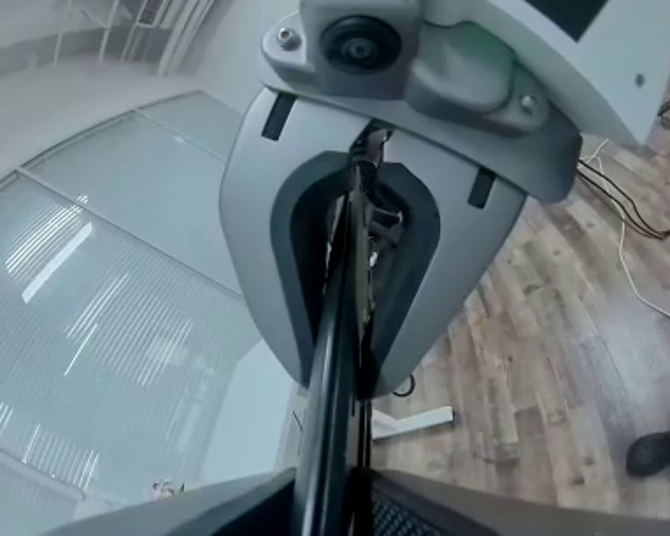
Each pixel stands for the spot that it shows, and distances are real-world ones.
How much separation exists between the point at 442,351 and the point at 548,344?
46.9cm

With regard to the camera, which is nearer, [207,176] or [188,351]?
[188,351]

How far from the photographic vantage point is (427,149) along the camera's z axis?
0.257 feet

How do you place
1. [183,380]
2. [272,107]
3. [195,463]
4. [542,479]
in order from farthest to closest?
[183,380], [195,463], [542,479], [272,107]

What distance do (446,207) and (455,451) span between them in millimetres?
1073

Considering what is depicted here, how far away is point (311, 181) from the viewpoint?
85 mm

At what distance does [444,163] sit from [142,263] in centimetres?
128.0

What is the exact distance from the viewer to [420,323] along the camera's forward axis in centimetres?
8.9

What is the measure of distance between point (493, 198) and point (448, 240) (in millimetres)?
20

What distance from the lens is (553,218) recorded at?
1.091m

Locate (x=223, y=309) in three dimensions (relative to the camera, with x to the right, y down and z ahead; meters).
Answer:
(-0.516, 0.176, 1.156)

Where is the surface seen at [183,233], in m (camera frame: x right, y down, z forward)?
(-0.756, -0.201, 1.249)

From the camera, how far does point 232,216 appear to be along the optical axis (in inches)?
3.57

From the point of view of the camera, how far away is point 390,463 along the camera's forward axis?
0.948 metres

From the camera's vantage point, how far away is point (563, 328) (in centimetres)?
77.7

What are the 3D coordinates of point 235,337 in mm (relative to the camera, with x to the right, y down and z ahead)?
(-448, 299, 1112)

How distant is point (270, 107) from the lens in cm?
8.1

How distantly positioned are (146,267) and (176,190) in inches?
22.52

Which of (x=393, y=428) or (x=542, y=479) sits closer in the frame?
(x=542, y=479)

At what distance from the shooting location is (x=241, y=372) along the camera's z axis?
91.2 centimetres

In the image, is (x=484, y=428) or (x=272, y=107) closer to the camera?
(x=272, y=107)

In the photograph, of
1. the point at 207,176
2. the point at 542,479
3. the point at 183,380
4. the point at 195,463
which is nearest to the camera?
the point at 542,479

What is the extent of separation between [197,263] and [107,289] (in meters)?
0.431
